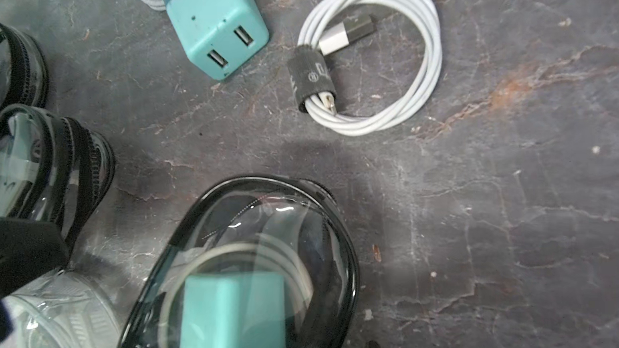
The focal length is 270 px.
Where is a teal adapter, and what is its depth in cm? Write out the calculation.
Location: (215, 16)
Endpoints: (179, 38), (255, 3)
Size in the image = √((255 − 179)² + (38 − 3)²) = 84 px
Actual size ≈ 4.2 cm
Distance = focal length × actual size ÷ size in the image = 270 × 4.2 ÷ 84 = 13.5 cm
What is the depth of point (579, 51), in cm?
10.3
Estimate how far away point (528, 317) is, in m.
0.099
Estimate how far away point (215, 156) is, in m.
0.154
